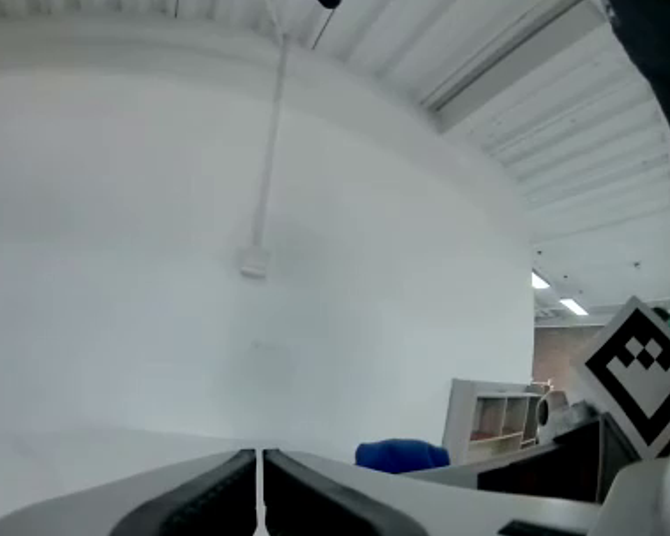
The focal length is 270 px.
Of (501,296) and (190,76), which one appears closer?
(190,76)

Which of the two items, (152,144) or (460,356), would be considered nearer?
(152,144)

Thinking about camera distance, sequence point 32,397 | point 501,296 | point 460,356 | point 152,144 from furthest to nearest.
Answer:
point 501,296
point 460,356
point 152,144
point 32,397

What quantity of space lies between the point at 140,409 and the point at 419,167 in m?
1.585

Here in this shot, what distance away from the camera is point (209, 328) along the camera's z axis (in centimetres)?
71.7

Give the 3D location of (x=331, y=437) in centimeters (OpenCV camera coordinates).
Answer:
(1.5, 59.1, 83.5)

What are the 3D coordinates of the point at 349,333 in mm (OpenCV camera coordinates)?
(56, 232, 958)

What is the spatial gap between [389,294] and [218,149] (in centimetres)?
84.4

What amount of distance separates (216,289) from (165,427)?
1.494 feet

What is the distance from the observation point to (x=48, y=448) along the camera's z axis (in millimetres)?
358

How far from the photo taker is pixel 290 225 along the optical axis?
94.2 cm

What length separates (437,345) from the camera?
118.0 cm

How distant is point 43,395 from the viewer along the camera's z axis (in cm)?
40.0

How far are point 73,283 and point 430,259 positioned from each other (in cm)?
138.6

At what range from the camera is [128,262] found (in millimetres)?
638

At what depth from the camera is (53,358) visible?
450mm

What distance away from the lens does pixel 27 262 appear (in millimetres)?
467

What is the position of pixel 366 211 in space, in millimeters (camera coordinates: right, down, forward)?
(132, -231, 1136)

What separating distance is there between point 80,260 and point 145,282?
0.221 m

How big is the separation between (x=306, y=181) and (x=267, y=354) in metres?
0.656

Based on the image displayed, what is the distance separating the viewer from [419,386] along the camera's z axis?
108.4 cm

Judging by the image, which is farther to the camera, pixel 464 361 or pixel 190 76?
pixel 464 361

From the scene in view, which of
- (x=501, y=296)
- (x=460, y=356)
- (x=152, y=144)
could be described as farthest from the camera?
(x=501, y=296)
